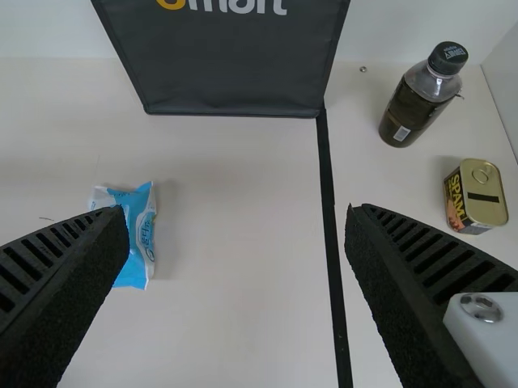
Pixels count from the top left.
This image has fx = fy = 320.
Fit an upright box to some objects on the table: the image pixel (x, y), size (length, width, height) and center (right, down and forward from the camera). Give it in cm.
dark plastic bottle: [423, 92]; [6.2, 5.9, 16.2]; [22.6, -12.7, 45.3] cm
spam can: [475, 200]; [10.4, 6.3, 4.7]; [30.5, 0.8, 45.4] cm

